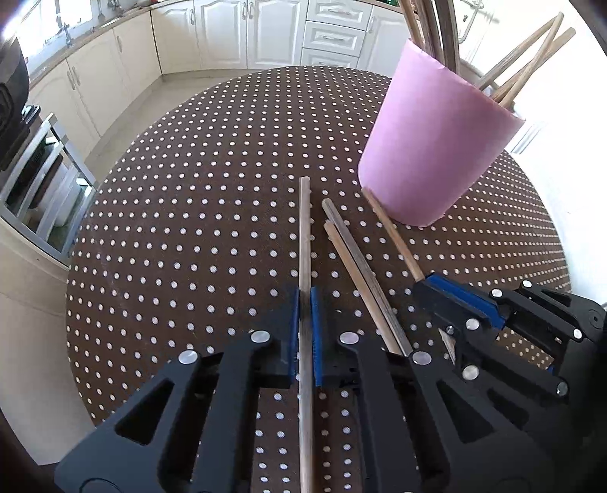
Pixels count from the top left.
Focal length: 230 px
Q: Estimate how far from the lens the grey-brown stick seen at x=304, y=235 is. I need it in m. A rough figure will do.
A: 0.14 metres
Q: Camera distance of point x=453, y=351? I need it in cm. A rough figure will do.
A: 11 centimetres
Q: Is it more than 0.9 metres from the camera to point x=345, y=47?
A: yes
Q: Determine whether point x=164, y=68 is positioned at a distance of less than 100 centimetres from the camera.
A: no
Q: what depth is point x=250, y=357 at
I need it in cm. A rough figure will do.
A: 7 centimetres
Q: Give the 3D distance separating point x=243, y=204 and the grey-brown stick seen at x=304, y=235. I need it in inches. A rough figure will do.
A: 2 inches
